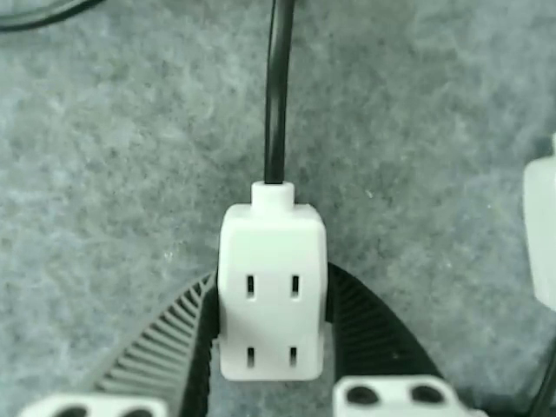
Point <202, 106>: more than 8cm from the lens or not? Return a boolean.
True
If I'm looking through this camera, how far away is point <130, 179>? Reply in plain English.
Maybe 13cm.
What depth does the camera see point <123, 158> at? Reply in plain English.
It's about 12cm away.
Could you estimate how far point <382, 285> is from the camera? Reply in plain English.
Around 14cm.
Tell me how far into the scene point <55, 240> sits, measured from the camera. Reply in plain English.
13cm.
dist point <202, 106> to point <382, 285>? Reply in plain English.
Best guess: 9cm.
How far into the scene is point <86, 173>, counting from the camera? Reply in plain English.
That's 13cm.
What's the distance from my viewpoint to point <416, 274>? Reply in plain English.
Somewhere near 14cm.
